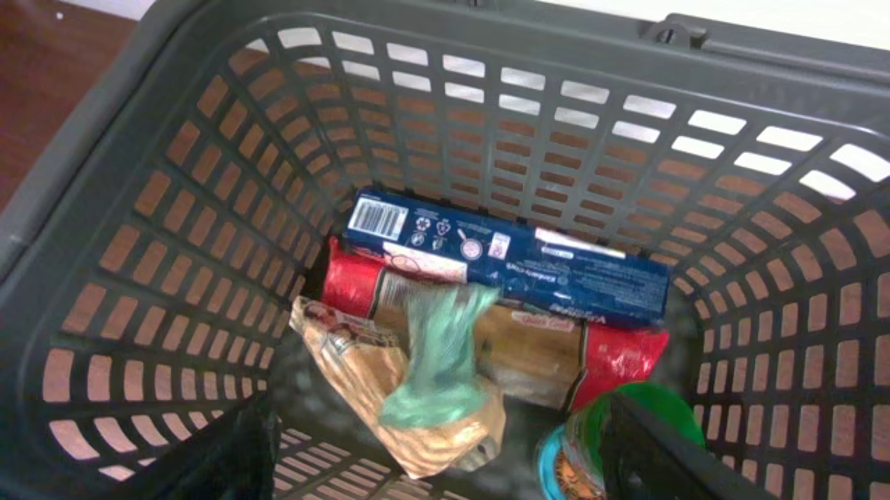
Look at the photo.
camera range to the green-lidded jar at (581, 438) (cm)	29.5
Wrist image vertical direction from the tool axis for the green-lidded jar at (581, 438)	down
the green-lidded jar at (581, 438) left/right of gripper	right
